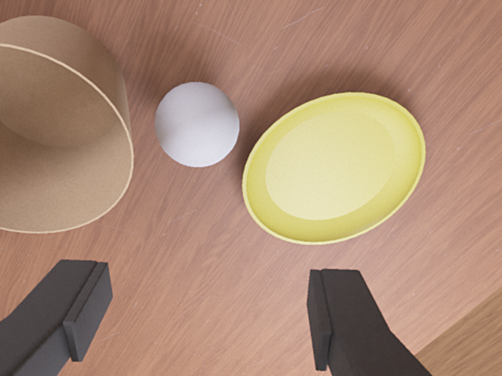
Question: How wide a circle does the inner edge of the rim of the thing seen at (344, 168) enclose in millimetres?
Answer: 174 millimeters

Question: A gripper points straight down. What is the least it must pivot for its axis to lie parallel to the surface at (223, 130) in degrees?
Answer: 51°

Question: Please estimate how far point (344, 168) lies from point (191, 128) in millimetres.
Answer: 182 millimeters

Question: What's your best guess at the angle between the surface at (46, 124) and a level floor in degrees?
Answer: 0°

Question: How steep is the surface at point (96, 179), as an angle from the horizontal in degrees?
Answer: 82°

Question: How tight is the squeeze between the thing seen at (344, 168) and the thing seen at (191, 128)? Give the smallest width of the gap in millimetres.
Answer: 28 millimeters

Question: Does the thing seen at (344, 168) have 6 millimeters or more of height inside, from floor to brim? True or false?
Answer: true

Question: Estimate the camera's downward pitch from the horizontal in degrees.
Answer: 51°

